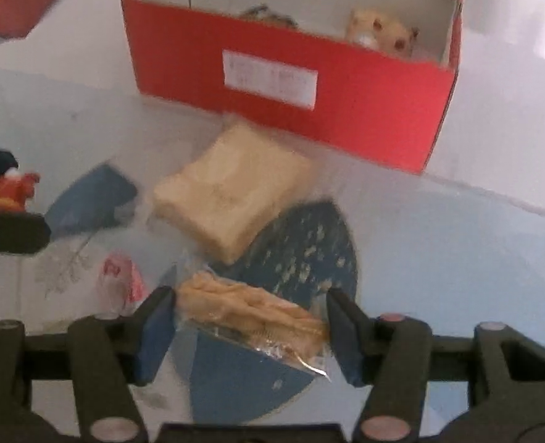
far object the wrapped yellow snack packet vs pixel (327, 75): Pixel (327, 75).
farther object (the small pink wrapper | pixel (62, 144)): Pixel (62, 144).
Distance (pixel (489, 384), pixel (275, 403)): 206 mm.
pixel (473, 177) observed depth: 369 mm.
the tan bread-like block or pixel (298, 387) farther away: The tan bread-like block.
